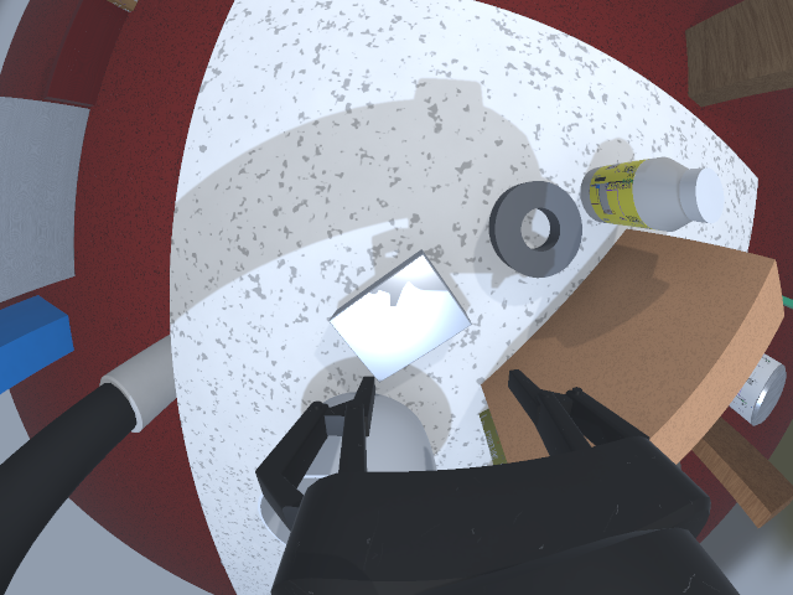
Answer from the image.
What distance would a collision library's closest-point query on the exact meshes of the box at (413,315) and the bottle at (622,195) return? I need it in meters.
0.131

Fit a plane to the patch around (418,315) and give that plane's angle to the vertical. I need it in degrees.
90

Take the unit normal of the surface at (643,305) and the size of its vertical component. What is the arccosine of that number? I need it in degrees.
90

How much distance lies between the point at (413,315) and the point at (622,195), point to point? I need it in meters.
0.167

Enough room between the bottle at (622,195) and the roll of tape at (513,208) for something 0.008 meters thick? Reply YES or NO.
YES

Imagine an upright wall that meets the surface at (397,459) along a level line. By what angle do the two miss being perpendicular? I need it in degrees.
89

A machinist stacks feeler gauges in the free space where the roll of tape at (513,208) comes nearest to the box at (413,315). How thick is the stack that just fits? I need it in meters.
0.045

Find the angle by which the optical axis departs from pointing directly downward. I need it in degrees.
16

